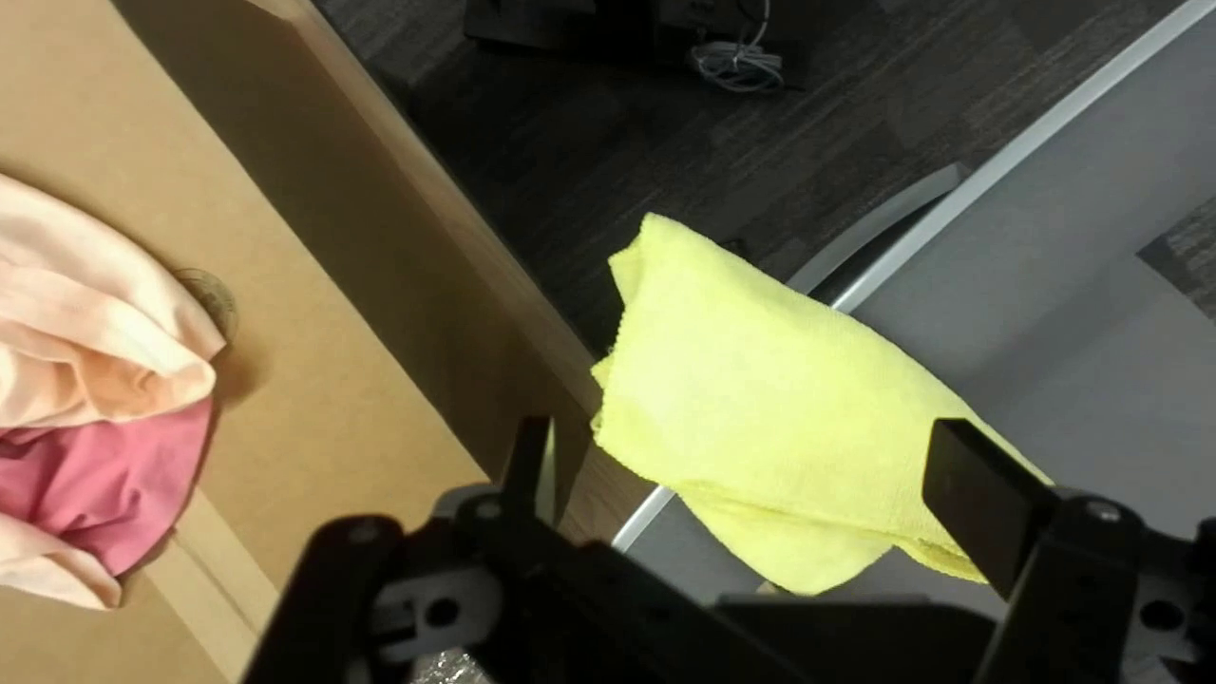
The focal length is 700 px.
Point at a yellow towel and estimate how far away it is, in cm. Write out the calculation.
Pixel: (780, 408)
Edges: (718, 539), (863, 325)
Size in the image = sqrt((863 - 718)^2 + (539 - 325)^2) = 258 px
Actual size: about 10.6 cm
Depth = focal length * actual size / size in the image = 700 * 10.6 / 258 = 28.8 cm
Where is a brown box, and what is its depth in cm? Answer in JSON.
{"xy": [305, 332], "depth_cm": 39.2}
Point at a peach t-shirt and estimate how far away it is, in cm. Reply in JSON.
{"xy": [85, 322], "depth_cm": 36.7}
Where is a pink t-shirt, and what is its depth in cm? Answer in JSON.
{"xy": [113, 475], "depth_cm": 39.6}
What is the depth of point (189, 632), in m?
0.43
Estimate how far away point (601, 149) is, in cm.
135.0
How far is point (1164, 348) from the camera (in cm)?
62.4
